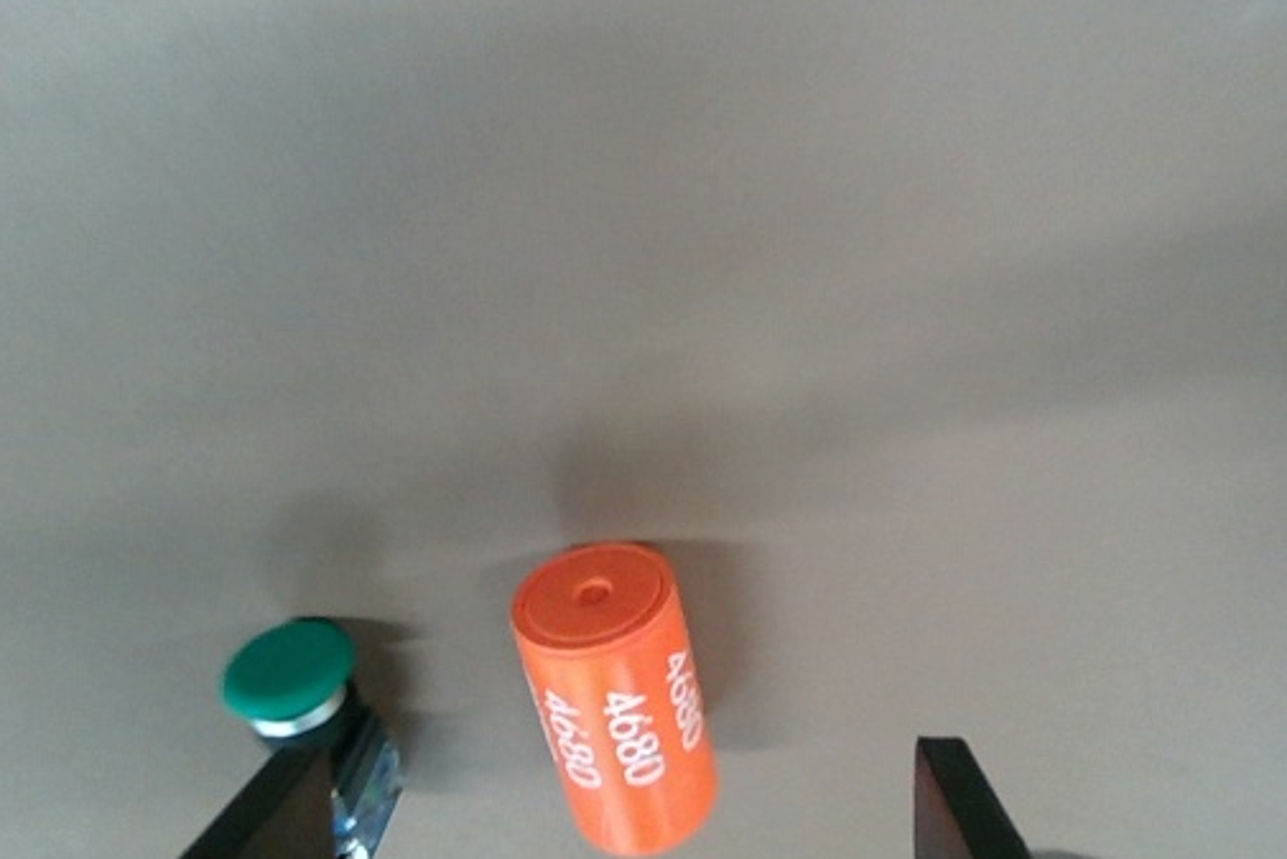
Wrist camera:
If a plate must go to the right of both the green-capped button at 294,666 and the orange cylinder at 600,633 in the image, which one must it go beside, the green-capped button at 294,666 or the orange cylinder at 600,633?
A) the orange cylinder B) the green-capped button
A
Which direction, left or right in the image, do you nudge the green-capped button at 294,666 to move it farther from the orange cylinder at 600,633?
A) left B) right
A
